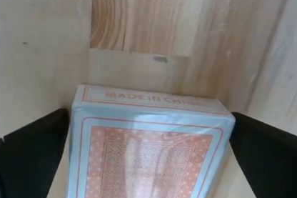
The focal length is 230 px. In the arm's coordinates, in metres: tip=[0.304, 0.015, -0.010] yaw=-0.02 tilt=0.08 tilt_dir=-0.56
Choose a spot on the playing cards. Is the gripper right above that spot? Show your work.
Playing cards: at (147, 147)
Where the gripper would land: (148, 119)
Error right in the picture ≈ -0.001 m
Error up in the picture ≈ -0.013 m
Picture right, in the arm's axes = (cos(yaw), sin(yaw)) = (cos(-0.02), sin(-0.02)) = (1.000, -0.020)
Picture up, in the arm's axes = (-sin(yaw), cos(yaw)) = (0.020, 1.000)
Move = error right × picture right + error up × picture up = -0.001 × (1.000, -0.020) + (-0.013) × (0.020, 1.000) = (-0.001, -0.013) m
New position = tip + move = (0.304, 0.015) + (-0.001, -0.013) = (0.303, 0.002) m
Distance to move = √((-0.001)² + (-0.013)²) = 0.013 m
Lined up (within 0.02 m)? 0.013 < 0.02, so yes
